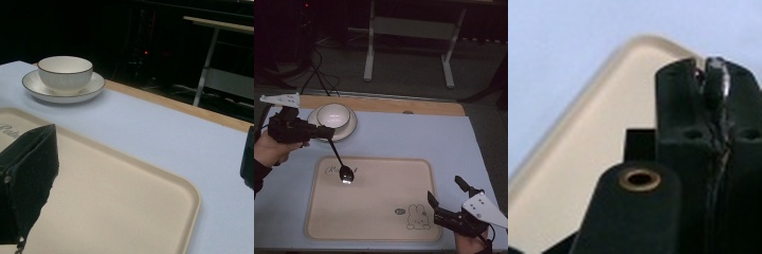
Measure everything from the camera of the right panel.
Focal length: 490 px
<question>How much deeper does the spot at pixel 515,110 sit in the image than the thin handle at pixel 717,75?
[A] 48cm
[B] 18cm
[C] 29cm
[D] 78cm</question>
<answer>C</answer>
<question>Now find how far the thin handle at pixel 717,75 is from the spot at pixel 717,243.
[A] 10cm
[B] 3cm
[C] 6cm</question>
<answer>B</answer>
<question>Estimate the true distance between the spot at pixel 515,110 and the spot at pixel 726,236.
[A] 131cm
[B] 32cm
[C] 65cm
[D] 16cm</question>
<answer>B</answer>
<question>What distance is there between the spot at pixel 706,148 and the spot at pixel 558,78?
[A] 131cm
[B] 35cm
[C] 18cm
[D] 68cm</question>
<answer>B</answer>
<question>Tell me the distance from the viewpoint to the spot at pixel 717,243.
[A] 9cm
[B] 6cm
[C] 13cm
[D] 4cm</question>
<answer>A</answer>
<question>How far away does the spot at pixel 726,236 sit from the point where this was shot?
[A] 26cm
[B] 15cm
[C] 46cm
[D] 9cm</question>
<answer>D</answer>
